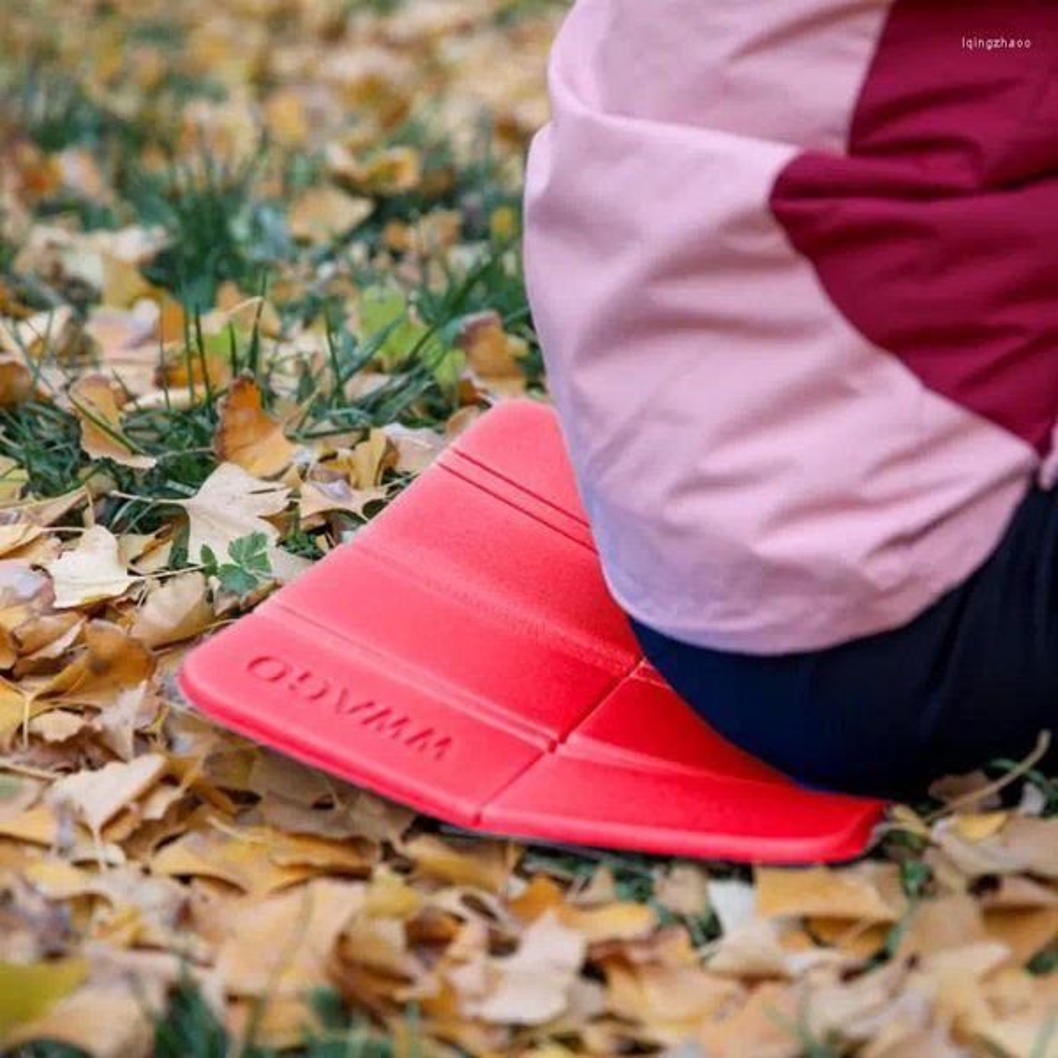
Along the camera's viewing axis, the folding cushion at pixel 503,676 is 143 centimeters out.
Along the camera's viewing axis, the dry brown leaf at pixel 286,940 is 128 centimeters out.
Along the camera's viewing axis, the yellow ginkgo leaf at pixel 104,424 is 165 centimeters out.
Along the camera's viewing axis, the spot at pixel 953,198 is 126 centimeters out.
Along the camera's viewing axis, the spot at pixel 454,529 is 152 centimeters out.
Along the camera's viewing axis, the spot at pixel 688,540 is 129 centimeters out.
